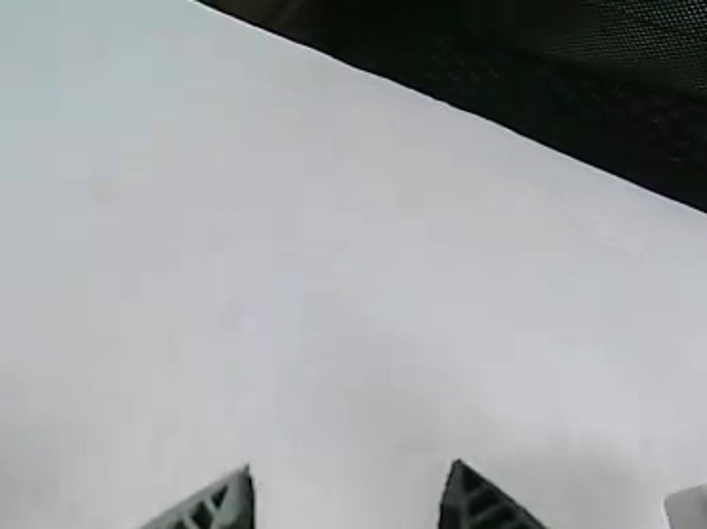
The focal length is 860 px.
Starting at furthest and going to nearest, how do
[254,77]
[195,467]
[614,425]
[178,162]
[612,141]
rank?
[612,141], [254,77], [178,162], [614,425], [195,467]

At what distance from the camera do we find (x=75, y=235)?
0.378 meters

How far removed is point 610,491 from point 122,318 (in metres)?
0.207

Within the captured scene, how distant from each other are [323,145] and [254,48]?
89 mm

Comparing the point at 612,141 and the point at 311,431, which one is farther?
the point at 612,141

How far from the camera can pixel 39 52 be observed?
46.4 cm

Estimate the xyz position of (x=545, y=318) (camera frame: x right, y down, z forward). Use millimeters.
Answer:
(88, 25, 398)

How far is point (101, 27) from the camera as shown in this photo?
491mm

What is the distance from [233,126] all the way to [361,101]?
0.078 meters

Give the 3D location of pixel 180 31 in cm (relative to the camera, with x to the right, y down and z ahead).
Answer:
(-10.0, -13.3, 50.3)

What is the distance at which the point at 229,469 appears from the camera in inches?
12.27

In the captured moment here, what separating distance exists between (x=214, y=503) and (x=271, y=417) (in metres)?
0.216

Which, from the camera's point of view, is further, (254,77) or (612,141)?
(612,141)

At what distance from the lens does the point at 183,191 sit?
41.1cm

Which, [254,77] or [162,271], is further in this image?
[254,77]

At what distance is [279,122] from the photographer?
18.16 inches

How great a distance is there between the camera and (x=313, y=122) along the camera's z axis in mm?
467

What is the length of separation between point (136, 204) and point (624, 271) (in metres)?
0.237

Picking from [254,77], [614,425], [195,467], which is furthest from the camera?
[254,77]

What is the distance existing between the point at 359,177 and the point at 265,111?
67 mm

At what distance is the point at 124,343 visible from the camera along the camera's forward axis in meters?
0.342

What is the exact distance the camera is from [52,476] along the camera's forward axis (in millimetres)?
295

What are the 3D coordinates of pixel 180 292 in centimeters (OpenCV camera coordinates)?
(-7.4, 1.2, 36.6)
